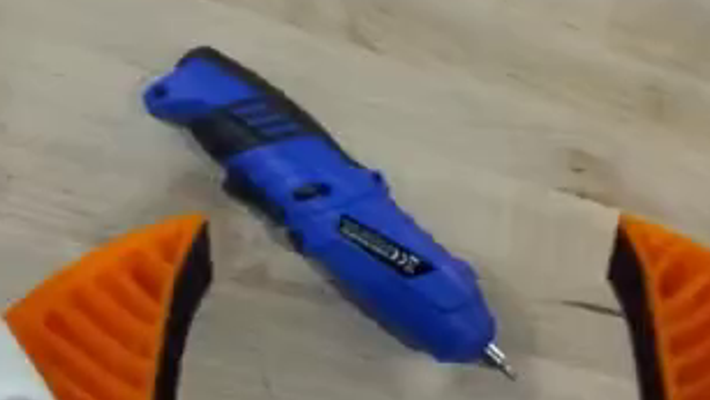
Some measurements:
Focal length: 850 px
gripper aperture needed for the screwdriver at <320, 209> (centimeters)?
5.3
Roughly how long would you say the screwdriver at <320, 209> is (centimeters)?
22.3
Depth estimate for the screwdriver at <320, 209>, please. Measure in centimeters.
38.5
